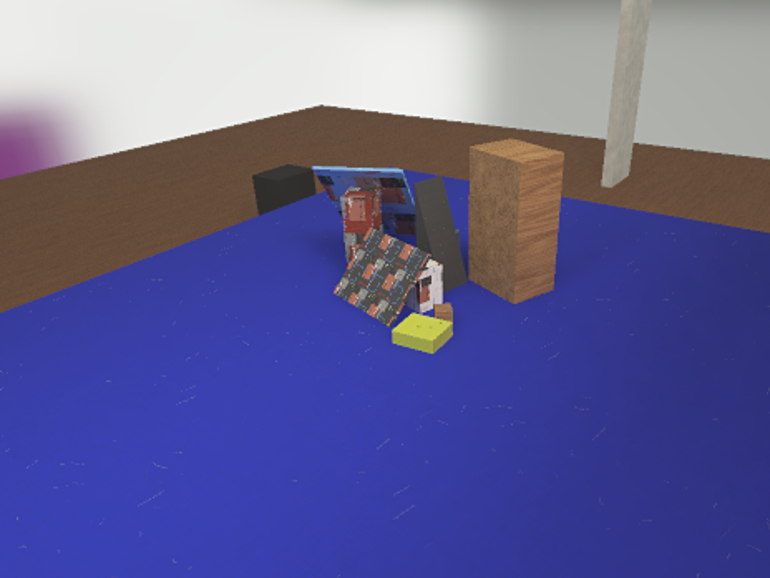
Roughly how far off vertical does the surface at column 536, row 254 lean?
about 0 deg

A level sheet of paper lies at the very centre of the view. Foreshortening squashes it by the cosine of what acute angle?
about 64 deg

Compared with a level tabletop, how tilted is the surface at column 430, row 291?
about 90 deg

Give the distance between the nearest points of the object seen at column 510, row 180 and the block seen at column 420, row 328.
about 128 mm

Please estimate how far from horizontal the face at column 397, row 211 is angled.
about 46 deg

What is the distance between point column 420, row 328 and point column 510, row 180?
about 237 mm

